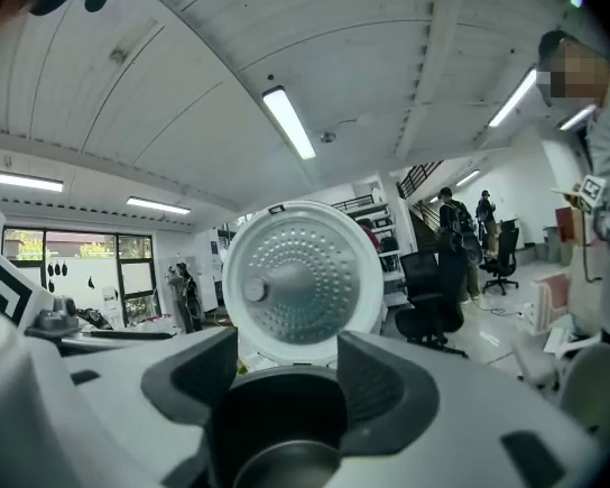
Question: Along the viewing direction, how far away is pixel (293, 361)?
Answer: approximately 0.24 m

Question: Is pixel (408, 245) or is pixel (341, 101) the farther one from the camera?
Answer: pixel (408, 245)

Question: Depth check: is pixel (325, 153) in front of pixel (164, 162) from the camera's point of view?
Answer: nope

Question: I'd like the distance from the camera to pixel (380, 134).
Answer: approximately 2.46 m

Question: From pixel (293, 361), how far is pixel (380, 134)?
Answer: approximately 3.25 m

